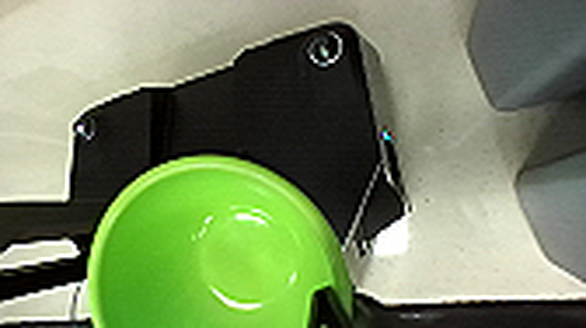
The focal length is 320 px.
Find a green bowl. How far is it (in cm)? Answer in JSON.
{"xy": [214, 249], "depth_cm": 18.2}
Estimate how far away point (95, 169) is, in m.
0.65
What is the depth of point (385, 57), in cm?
73.1
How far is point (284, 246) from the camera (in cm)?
17.1
